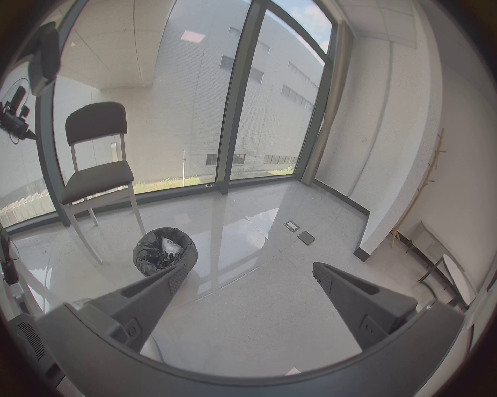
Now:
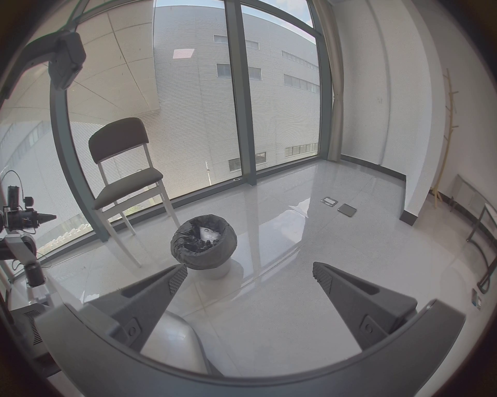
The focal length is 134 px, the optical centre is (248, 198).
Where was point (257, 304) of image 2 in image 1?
[209, 317]
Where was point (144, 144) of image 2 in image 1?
[122, 134]
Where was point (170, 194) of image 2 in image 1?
[139, 188]
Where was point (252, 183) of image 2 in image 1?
[223, 192]
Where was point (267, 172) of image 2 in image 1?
[240, 184]
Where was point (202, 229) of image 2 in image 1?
[165, 239]
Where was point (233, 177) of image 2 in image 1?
[206, 180]
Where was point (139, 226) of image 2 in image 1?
[102, 216]
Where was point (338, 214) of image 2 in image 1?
[297, 241]
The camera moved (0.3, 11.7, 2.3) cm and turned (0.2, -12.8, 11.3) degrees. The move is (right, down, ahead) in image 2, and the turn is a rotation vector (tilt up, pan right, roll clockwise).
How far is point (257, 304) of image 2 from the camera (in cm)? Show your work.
In image 1: (209, 317)
Lens distortion: too large to triangulate
Depth ≈ 45.5 cm
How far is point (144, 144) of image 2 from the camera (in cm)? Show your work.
In image 1: (122, 134)
Lens distortion: too large to triangulate
Depth ≈ 73.2 cm
